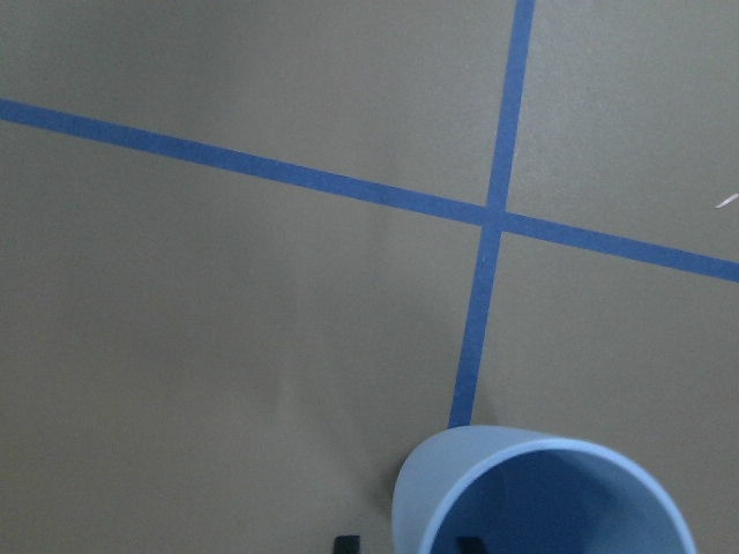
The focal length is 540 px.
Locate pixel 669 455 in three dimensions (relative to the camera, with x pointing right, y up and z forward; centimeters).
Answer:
(14.1, -8.3, 25.3)

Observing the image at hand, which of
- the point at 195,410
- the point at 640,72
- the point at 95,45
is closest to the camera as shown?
the point at 195,410

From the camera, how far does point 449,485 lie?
0.486 feet

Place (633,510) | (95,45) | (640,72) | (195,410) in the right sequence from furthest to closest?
(640,72), (95,45), (195,410), (633,510)

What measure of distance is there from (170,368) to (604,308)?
0.205 meters

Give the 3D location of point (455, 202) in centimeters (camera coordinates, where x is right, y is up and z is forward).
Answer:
(4.2, 3.8, 26.2)

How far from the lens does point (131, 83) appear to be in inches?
10.12

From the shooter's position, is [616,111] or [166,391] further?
[616,111]

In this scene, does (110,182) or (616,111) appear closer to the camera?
(110,182)

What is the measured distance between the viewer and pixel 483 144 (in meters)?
0.268

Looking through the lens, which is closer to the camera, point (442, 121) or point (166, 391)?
point (166, 391)

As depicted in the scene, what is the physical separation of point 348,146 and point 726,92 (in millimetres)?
205

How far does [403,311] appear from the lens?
252 mm

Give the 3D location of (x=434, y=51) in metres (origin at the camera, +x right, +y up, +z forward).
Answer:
(0.033, 0.117, 0.273)

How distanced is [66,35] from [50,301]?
0.130 m

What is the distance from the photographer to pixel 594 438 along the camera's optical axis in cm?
25.1

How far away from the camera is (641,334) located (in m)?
0.260

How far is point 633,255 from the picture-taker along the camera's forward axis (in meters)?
0.266

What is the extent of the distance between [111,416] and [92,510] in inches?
1.56

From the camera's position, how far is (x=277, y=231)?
253mm

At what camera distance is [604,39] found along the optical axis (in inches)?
11.15

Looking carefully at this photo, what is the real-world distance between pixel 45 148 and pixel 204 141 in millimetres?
73

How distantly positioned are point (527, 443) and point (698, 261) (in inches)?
7.10
